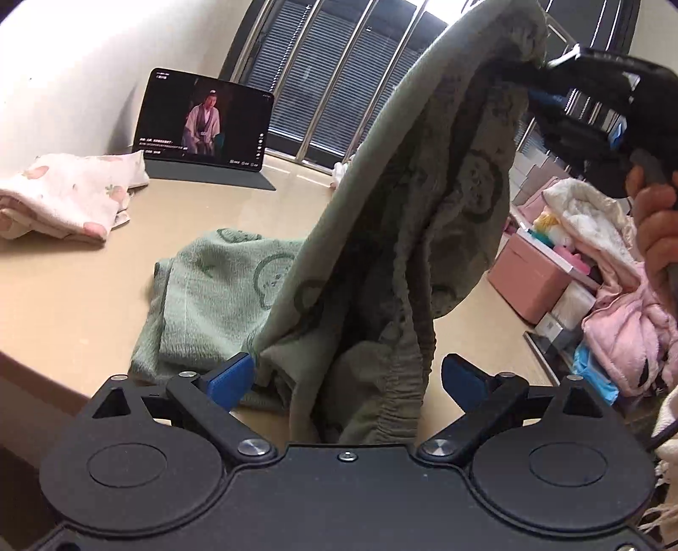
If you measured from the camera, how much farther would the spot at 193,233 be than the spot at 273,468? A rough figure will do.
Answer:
304 mm
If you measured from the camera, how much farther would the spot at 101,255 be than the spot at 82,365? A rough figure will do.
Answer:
91 mm
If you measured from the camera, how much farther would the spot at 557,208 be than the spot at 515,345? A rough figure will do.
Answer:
106 mm
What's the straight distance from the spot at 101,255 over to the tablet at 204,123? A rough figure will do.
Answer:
407 mm
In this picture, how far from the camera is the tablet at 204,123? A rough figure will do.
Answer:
535 mm
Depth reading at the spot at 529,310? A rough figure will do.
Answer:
558 mm
